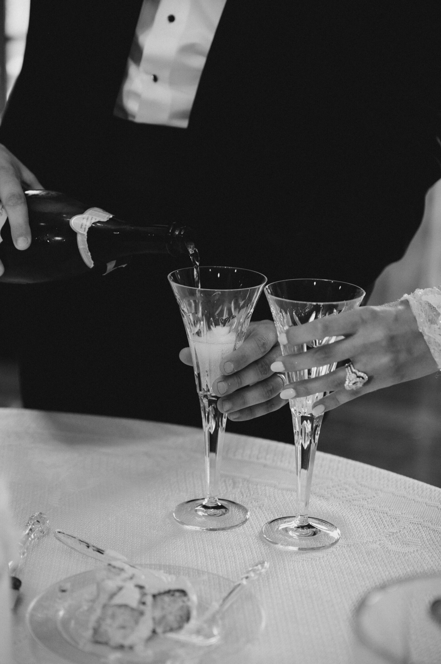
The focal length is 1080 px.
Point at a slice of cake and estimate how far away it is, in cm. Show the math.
Location: (138, 606)
Edges: (90, 617), (194, 593)
Size in pixels = sqrt((194 - 90)^2 + (617 - 593)^2) = 107 px
True size ≈ 7.4 cm
Depth = focal length * true size / size in pixels = 1080 * 7.4 / 107 = 74.7 cm
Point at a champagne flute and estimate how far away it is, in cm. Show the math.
Location: (304, 420)
Edges: (299, 550), (311, 279)
Size in pixels = sqrt((311 - 299)^2 + (550 - 279)^2) = 271 px
True size ≈ 23.9 cm
Depth = focal length * true size / size in pixels = 1080 * 23.9 / 271 = 95.2 cm
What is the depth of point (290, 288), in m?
0.961
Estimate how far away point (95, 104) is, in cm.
141.3
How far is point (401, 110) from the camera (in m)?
1.351
